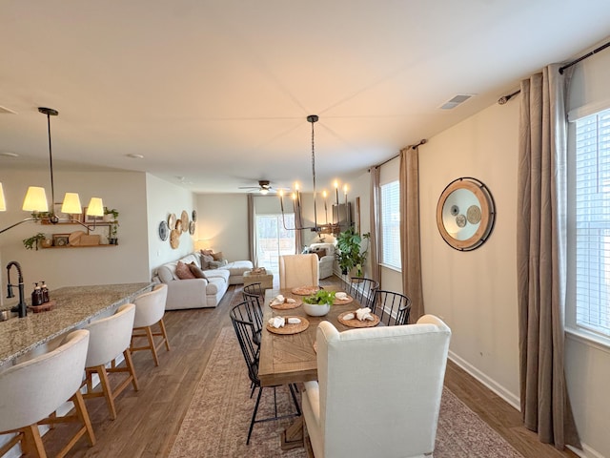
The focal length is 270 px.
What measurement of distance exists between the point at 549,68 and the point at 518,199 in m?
0.90

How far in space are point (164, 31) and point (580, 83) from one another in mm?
2599

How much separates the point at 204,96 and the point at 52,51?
89cm

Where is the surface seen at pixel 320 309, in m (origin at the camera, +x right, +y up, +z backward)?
(0.14, -0.70, -2.39)

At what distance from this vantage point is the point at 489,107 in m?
2.51

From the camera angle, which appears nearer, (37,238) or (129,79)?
(129,79)

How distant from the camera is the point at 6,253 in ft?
15.9

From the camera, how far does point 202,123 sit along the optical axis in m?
2.75

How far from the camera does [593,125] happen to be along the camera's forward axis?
5.91 feet

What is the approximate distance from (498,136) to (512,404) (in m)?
2.32

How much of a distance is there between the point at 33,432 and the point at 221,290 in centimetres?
426

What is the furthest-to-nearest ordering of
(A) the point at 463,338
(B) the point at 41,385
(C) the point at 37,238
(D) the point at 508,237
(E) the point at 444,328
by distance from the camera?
1. (C) the point at 37,238
2. (A) the point at 463,338
3. (D) the point at 508,237
4. (B) the point at 41,385
5. (E) the point at 444,328

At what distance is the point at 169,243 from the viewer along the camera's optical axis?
621cm

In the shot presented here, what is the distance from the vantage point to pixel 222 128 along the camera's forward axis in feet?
9.51

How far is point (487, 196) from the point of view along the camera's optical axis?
2582 millimetres

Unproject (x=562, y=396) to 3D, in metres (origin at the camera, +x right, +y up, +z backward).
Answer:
(1.75, -1.14, -1.86)

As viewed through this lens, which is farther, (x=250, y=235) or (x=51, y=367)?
(x=250, y=235)

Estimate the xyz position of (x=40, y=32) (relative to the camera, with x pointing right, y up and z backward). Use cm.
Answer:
(-138, 102, -143)

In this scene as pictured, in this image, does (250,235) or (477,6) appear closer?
(477,6)

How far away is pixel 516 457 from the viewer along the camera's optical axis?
184cm

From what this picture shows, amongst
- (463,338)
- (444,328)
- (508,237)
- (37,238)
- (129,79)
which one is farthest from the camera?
(37,238)

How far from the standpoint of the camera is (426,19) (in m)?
1.39

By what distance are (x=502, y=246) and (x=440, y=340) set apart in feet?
5.72
